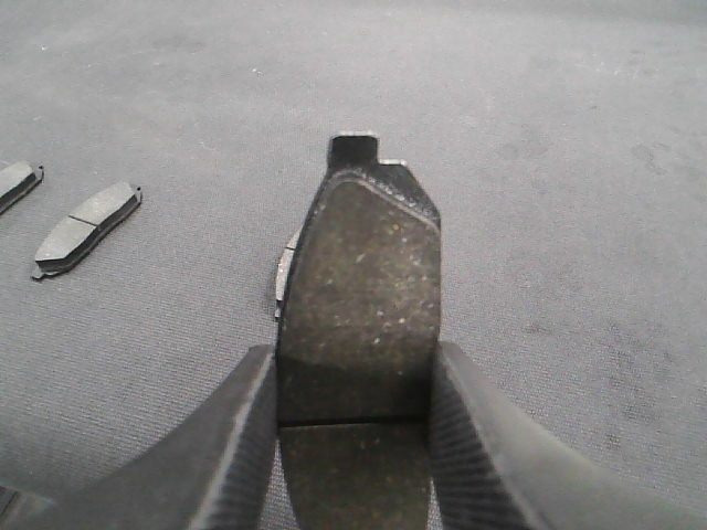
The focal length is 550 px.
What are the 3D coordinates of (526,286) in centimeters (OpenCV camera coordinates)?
(12.9, 3.0, 40.9)

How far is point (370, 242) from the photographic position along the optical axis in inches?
4.55

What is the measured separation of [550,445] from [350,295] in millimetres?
49

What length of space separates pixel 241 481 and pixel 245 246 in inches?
14.56

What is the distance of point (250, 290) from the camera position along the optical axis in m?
0.412

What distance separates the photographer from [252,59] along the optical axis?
667 millimetres

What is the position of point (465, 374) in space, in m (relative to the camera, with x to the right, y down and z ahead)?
(0.021, 0.025, 0.104)

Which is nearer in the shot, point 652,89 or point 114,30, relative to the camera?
point 652,89

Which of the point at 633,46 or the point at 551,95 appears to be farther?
the point at 633,46

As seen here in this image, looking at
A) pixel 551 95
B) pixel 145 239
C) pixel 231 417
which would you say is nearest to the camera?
pixel 231 417

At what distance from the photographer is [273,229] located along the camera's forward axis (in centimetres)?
45.8

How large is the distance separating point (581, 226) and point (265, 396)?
405mm

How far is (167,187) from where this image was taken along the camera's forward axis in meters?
0.500

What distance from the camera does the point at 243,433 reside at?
86 millimetres

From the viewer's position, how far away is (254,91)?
0.613 metres

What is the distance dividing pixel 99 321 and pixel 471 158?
0.348m

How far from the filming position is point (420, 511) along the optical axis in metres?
0.121

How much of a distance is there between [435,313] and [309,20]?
705mm

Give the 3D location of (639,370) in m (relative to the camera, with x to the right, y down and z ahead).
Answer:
(0.186, 0.081, 0.359)

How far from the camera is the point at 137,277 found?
426mm

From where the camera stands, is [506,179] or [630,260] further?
[506,179]

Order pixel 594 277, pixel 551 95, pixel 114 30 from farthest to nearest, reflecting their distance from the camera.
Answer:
pixel 114 30, pixel 551 95, pixel 594 277

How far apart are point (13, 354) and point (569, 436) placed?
0.369m
